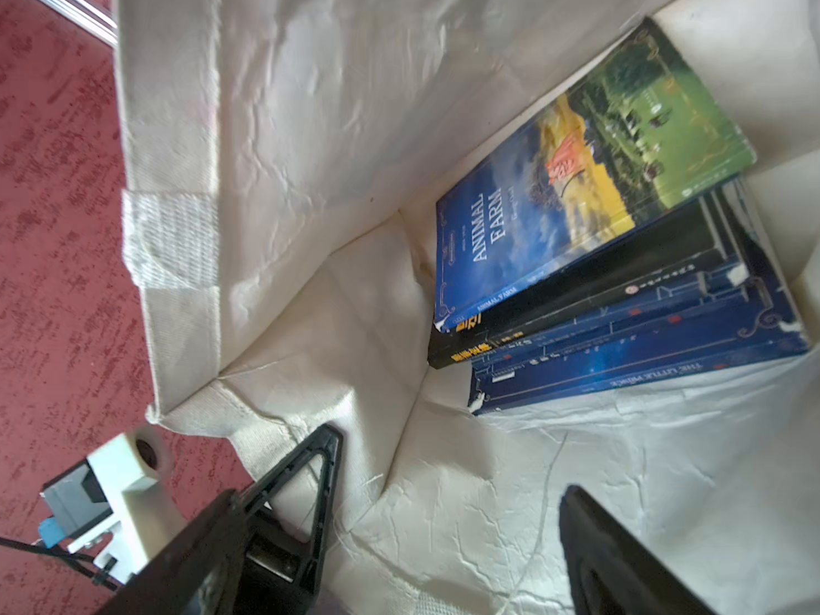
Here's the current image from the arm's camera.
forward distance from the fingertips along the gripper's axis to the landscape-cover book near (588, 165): 18.9 centimetres.
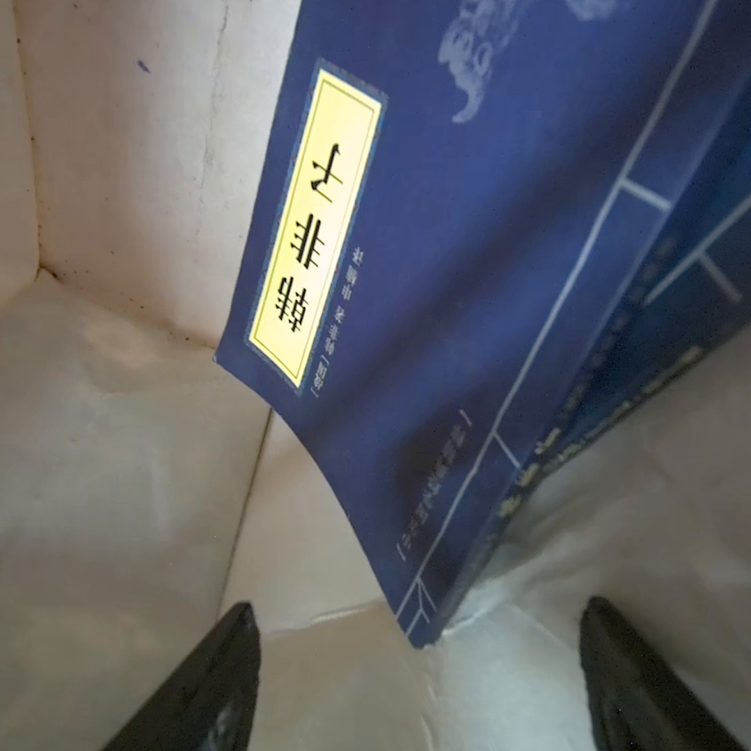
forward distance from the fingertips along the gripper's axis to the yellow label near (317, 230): 6.6 centimetres.
